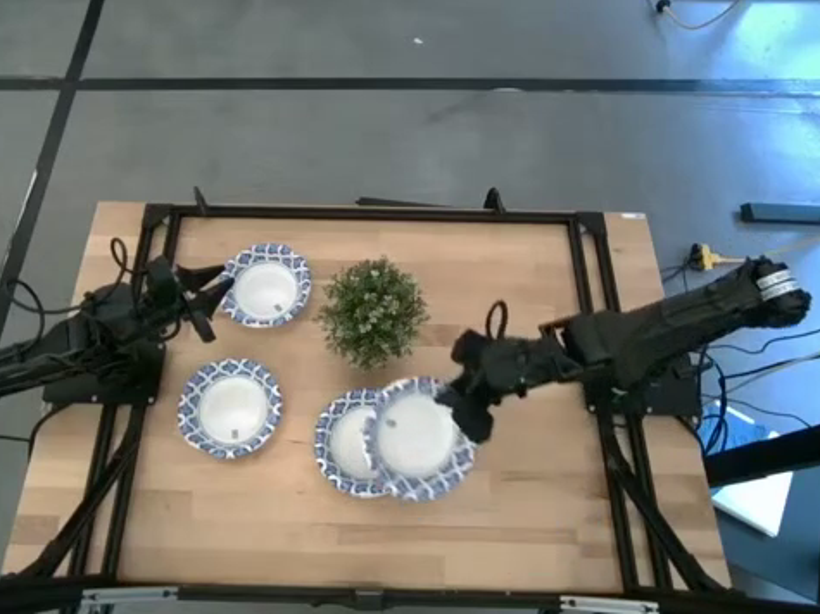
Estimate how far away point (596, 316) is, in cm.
70.4
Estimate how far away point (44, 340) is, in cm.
85.4
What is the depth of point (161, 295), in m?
0.852
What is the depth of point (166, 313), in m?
0.882
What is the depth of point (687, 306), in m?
0.679
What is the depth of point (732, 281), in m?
0.668
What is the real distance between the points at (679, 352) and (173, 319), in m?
0.793
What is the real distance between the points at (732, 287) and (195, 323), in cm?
73.3
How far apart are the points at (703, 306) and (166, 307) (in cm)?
75.4
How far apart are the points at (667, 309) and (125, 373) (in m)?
0.831
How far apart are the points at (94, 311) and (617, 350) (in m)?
0.711
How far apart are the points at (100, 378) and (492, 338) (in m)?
0.667
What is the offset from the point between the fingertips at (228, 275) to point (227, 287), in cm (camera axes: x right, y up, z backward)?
0.2, -2.1, 2.0
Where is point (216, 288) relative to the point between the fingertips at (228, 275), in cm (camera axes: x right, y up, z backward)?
-1.2, -2.5, 3.3
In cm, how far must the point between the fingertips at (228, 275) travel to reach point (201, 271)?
4.6
